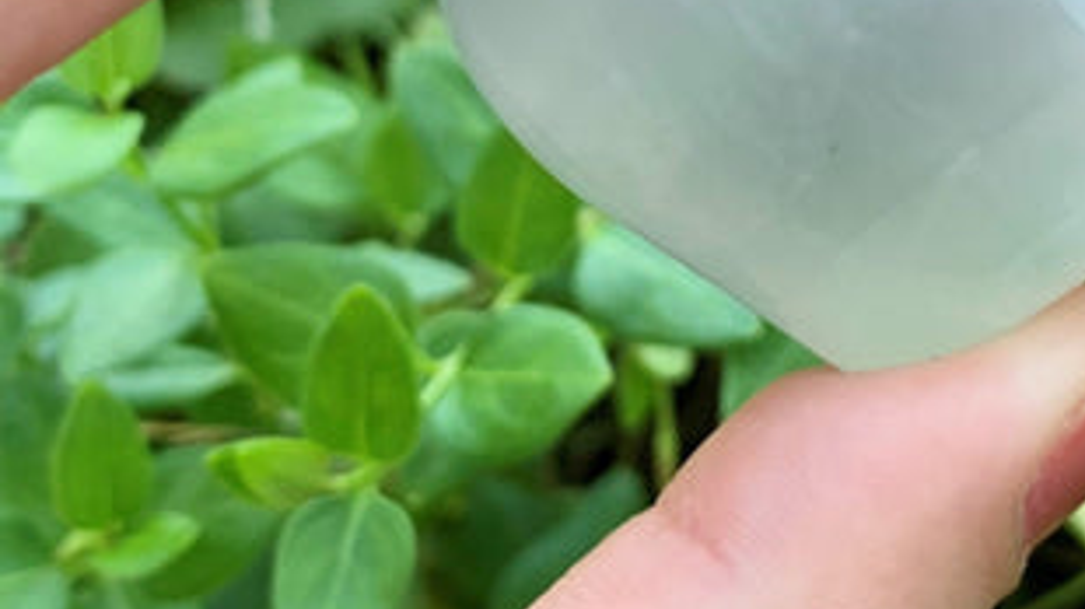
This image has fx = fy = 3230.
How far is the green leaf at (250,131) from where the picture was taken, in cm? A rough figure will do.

32 centimeters

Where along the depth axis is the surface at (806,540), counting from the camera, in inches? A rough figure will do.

11 inches

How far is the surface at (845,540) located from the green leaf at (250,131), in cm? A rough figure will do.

8 centimeters

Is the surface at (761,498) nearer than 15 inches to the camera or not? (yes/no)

yes

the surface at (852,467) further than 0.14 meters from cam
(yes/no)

yes

